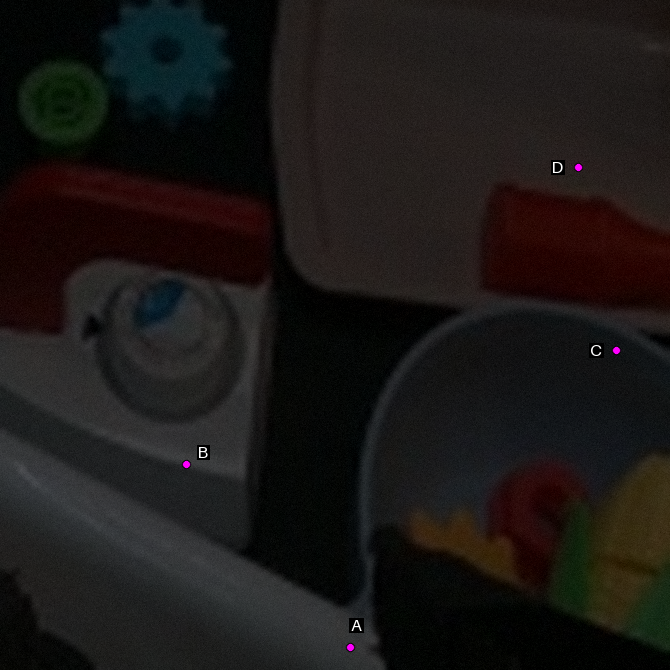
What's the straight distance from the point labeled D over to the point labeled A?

Looks like 30.0 centimetres.

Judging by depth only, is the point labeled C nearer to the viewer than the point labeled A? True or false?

False.

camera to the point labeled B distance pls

Around 29.6 centimetres.

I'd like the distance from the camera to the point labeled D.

The point labeled D sits about 44.9 centimetres away.

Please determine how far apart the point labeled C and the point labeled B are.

Somewhere around 14.2 centimetres.

